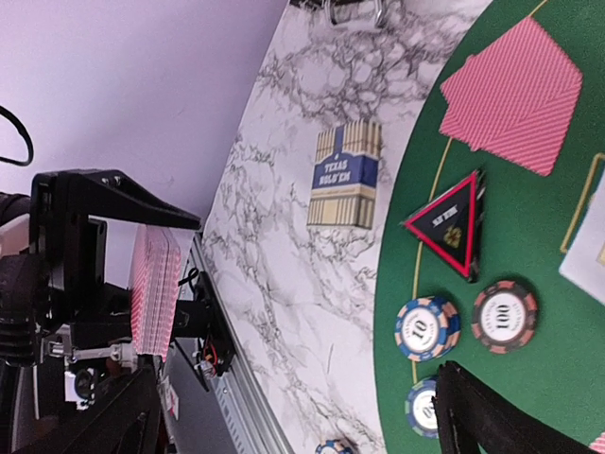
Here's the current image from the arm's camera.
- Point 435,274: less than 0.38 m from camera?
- yep
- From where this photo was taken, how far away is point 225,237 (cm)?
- roughly 52.1 cm
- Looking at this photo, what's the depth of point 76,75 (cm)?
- roughly 42.6 cm
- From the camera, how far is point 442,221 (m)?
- roughly 0.188 m
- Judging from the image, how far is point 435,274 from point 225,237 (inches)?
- roughly 15.1 in
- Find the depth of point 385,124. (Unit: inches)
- roughly 10.2 in
